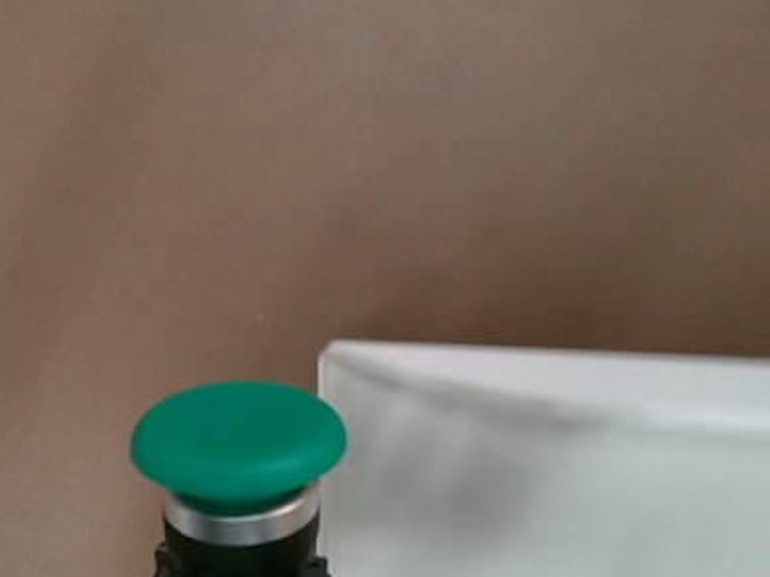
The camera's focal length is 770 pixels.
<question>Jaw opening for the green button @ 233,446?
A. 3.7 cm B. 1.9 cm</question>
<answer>A.</answer>
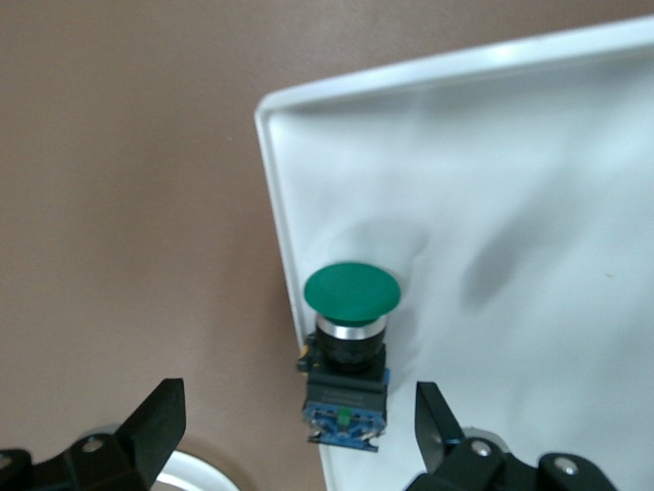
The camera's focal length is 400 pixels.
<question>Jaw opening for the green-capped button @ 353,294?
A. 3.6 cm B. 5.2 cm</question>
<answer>B.</answer>
